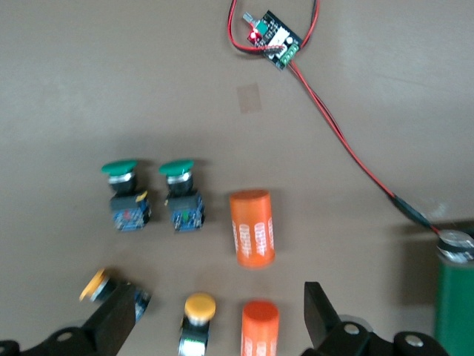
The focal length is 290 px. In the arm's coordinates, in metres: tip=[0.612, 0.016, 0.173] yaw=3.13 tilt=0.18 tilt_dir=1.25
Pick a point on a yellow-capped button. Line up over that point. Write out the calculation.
Yellow-capped button: at (200, 307)
Where the gripper would land: (237, 203)
Error right in the picture ≈ -0.050 m
Error up in the picture ≈ -0.144 m
Picture right, in the arm's axes = (cos(yaw), sin(yaw)) = (cos(3.13), sin(3.13)) = (-1.000, 0.012)
Picture up, in the arm's axes = (-sin(yaw), cos(yaw)) = (-0.012, -1.000)
Move = error right × picture right + error up × picture up = -0.050 × (-1.000, 0.012) + (-0.144) × (-0.012, -1.000) = (0.052, 0.143) m
New position = tip + move = (0.612, 0.016) + (0.052, 0.143) = (0.664, 0.159) m
Distance to move = √(0.052² + 0.143²) = 0.152 m
Lined up before the move (within 0.02 m)? 0.152 ≥ 0.02, so no
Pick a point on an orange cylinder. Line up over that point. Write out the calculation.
Orange cylinder: at (250, 205)
Where the gripper would land: (237, 203)
Error right in the picture ≈ 0.014 m
Error up in the picture ≈ -0.001 m
Picture right, in the arm's axes = (cos(yaw), sin(yaw)) = (cos(3.13), sin(3.13)) = (-1.000, 0.012)
Picture up, in the arm's axes = (-sin(yaw), cos(yaw)) = (-0.012, -1.000)
Move = error right × picture right + error up × picture up = 0.014 × (-1.000, 0.012) + (-0.001) × (-0.012, -1.000) = (-0.014, 0.001) m
New position = tip + move = (0.612, 0.016) + (-0.014, 0.001) = (0.598, 0.017) m
Distance to move = √((-0.014)² + 0.001²) = 0.014 m
Lined up before the move (within 0.02 m)? 0.014 < 0.02, so yes
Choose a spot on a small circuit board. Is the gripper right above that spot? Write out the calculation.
Small circuit board: at (270, 33)
Where the gripper would land: (237, 203)
Error right in the picture ≈ 0.035 m
Error up in the picture ≈ 0.173 m
Picture right, in the arm's axes = (cos(yaw), sin(yaw)) = (cos(3.13), sin(3.13)) = (-1.000, 0.012)
Picture up, in the arm's axes = (-sin(yaw), cos(yaw)) = (-0.012, -1.000)
Move = error right × picture right + error up × picture up = 0.035 × (-1.000, 0.012) + 0.173 × (-0.012, -1.000) = (-0.037, -0.173) m
New position = tip + move = (0.612, 0.016) + (-0.037, -0.173) = (0.575, -0.157) m
Distance to move = √((-0.037)² + (-0.173)²) = 0.177 m
Lined up (within 0.02 m)? 0.177 ≥ 0.02, so no
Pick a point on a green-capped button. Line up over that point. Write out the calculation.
Green-capped button: at (175, 168)
Where the gripper would land: (237, 203)
Error right in the picture ≈ -0.066 m
Error up in the picture ≈ 0.037 m
Picture right, in the arm's axes = (cos(yaw), sin(yaw)) = (cos(3.13), sin(3.13)) = (-1.000, 0.012)
Picture up, in the arm's axes = (-sin(yaw), cos(yaw)) = (-0.012, -1.000)
Move = error right × picture right + error up × picture up = -0.066 × (-1.000, 0.012) + 0.037 × (-0.012, -1.000) = (0.066, -0.038) m
New position = tip + move = (0.612, 0.016) + (0.066, -0.038) = (0.678, -0.022) m
Distance to move = √(0.066² + (-0.038)²) = 0.076 m
Lined up before the move (within 0.02 m)? 0.076 ≥ 0.02, so no
